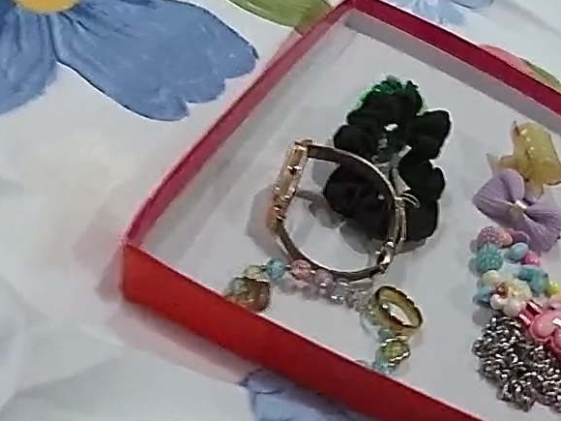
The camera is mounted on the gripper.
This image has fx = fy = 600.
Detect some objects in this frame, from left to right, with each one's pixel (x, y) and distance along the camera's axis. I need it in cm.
gold ring: [299, 154], 24.3 cm
gold ring: [389, 307], 24.0 cm
black scrunchie: [391, 127], 28.3 cm

